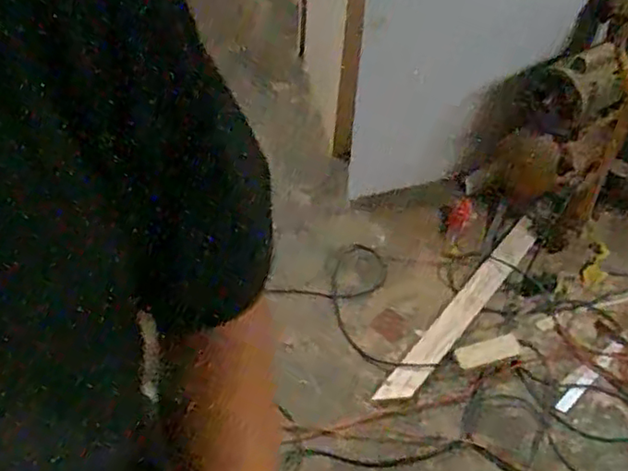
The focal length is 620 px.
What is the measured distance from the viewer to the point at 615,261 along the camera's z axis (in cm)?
184.1

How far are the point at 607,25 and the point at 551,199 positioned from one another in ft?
1.722

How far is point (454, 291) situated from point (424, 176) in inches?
16.51

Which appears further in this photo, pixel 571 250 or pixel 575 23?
pixel 571 250

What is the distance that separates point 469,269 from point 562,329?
0.293 metres

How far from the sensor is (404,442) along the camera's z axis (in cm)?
148.3

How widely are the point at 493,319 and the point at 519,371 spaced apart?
15.7 cm

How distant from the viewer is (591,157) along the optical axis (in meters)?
1.803

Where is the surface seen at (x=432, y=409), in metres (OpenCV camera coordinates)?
(0.292, 0.429, 1.542)

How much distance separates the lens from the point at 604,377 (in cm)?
161.7

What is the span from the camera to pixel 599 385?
1605 millimetres

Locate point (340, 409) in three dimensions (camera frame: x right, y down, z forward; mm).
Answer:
(65, 428, 1531)

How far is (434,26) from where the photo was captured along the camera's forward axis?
152.7 cm

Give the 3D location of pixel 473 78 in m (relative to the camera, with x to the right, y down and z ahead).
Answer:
(0.468, -0.460, 1.846)

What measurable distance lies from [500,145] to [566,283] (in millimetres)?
454

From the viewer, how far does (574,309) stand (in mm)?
1720

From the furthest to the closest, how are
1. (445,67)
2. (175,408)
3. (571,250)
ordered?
(571,250) → (445,67) → (175,408)

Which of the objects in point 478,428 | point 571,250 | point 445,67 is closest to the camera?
point 478,428

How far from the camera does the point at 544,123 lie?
1.790 m

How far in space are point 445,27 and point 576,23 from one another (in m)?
0.321

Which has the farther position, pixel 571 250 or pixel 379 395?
pixel 571 250

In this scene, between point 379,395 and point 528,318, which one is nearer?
point 379,395

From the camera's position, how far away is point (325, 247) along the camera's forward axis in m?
1.873
